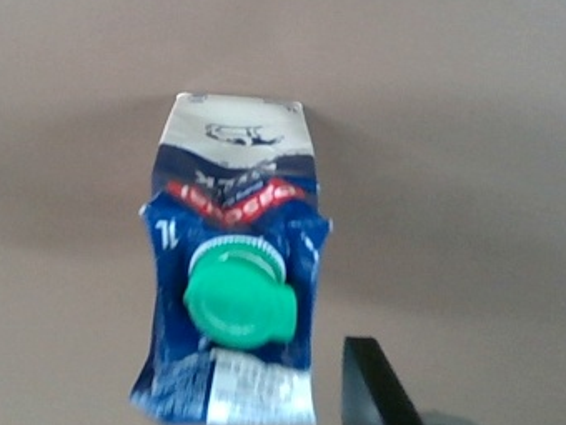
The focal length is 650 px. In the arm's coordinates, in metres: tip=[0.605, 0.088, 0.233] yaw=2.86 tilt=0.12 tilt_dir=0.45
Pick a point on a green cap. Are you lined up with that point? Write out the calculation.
Green cap: pixel (240, 302)
Spot straight below the gripper: (181, 269)
Gap right in the picture ≈ 0.019 m
Gap up in the picture ≈ -0.006 m
Picture right, in the arm's axes = (cos(yaw), sin(yaw)) = (cos(2.86), sin(2.86)) = (-0.961, 0.278)
Picture up, in the arm's axes = (-sin(yaw), cos(yaw)) = (-0.278, -0.961)
Move = gap right × picture right + gap up × picture up = 0.019 × (-0.961, 0.278) + (-0.006) × (-0.278, -0.961) = (-0.017, 0.011) m
Goal = tip + move = (0.605, 0.088) + (-0.017, 0.011) = (0.588, 0.099) m
Distance to move = √((-0.017)² + 0.011²) = 0.02025 m
Lined up (within 0.02 m)? 0.02025 ≥ 0.02, so no
